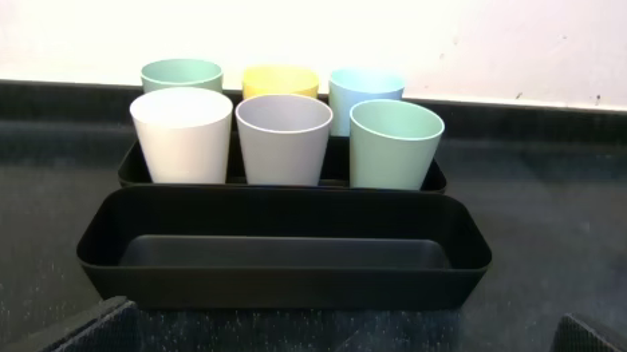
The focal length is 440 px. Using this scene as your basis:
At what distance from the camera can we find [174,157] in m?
0.326

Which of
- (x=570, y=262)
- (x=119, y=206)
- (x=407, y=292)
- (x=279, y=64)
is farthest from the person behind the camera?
(x=279, y=64)

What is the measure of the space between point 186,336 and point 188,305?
21mm

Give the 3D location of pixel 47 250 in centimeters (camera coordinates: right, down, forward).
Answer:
(-19.4, 5.5, 31.6)

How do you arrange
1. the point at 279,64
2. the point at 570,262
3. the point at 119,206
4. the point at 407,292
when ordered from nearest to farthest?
the point at 407,292 < the point at 119,206 < the point at 570,262 < the point at 279,64

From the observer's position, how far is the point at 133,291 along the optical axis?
0.262 m

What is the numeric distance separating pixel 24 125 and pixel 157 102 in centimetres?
22.8

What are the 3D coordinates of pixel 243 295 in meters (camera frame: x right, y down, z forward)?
(-0.044, 0.075, 0.269)

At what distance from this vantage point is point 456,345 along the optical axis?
0.264m

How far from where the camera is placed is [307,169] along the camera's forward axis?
0.345 metres

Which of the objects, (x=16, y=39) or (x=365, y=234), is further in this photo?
(x=16, y=39)

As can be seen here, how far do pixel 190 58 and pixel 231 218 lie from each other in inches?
7.35

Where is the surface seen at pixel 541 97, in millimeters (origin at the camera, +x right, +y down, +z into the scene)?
(266, -92, 502)

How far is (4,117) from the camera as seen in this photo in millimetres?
481

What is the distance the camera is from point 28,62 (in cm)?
46.5

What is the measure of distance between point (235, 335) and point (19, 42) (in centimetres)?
39.5

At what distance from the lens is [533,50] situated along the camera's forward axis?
1.551 feet

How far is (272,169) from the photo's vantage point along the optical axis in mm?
338

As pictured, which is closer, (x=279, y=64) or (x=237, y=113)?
(x=237, y=113)

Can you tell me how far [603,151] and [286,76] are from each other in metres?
0.398

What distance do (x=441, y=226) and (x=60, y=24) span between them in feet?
1.366

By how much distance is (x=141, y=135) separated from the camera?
0.326 m
